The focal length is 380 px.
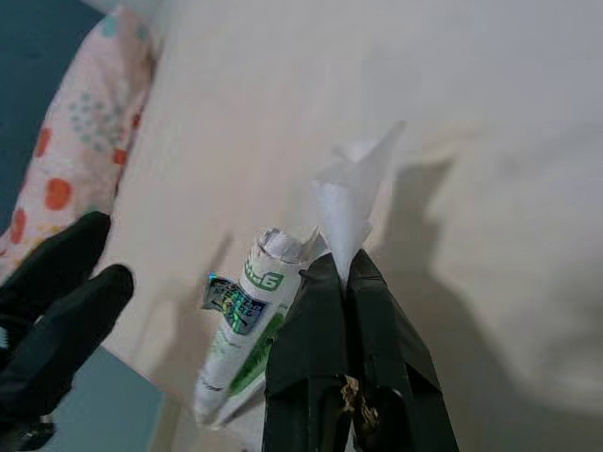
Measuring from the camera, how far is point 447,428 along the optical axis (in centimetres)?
6.1

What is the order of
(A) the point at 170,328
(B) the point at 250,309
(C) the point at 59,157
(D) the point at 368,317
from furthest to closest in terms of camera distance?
(C) the point at 59,157 > (A) the point at 170,328 > (B) the point at 250,309 > (D) the point at 368,317

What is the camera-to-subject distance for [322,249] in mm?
99

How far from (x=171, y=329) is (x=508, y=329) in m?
0.24

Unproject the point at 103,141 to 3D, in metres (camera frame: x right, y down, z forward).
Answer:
(-0.367, -0.150, 0.712)

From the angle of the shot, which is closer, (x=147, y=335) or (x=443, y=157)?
(x=443, y=157)

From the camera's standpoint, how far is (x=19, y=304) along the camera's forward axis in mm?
189

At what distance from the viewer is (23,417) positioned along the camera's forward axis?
0.532 feet

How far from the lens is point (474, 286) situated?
9.5cm

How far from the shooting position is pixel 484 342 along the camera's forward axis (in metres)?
0.09

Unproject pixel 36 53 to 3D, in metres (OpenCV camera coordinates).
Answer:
(-0.644, -0.412, 0.936)

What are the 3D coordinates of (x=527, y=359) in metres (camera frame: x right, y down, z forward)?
(0.048, 0.029, 0.082)

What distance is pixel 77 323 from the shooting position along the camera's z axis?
16.2 cm

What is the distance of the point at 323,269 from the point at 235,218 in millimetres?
151

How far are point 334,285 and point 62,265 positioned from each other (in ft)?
0.57

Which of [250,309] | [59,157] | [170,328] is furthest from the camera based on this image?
[59,157]

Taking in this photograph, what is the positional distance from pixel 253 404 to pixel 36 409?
0.11m

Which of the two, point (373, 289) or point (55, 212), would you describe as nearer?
point (373, 289)

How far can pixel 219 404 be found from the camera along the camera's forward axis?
0.13m

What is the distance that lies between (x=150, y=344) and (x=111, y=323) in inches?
5.32

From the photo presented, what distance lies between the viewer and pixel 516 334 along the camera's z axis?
8.5cm

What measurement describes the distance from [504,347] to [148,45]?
0.86m
